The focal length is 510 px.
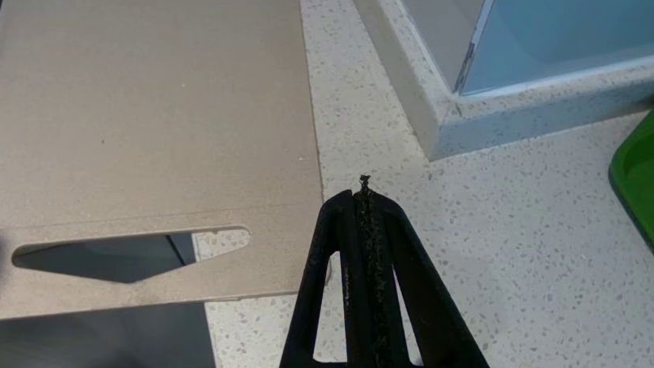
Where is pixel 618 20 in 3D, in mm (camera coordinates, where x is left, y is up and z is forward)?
(-170, 95, 311)

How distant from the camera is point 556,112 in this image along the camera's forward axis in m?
0.348

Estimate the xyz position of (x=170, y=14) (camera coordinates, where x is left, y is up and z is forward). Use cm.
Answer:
(12.8, 13.7, 42.4)

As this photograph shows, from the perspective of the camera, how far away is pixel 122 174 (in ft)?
1.131

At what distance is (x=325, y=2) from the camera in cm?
44.0

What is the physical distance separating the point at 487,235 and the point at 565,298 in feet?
0.192

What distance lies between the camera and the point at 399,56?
0.362 meters

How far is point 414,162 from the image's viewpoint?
13.95 inches

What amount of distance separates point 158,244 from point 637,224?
1.013 feet

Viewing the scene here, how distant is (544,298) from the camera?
11.91 inches

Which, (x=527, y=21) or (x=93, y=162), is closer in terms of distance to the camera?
(x=527, y=21)

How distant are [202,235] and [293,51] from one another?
166 mm

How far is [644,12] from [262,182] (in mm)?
251

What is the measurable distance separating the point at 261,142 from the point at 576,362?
238 millimetres

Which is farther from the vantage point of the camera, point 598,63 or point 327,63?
point 327,63

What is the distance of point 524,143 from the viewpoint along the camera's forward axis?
36.4cm

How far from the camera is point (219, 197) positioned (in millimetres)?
336

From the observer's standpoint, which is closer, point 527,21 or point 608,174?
point 527,21

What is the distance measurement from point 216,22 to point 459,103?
8.27 inches

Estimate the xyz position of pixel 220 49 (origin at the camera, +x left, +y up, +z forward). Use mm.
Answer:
(83, 104, 406)

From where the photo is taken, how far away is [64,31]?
412mm
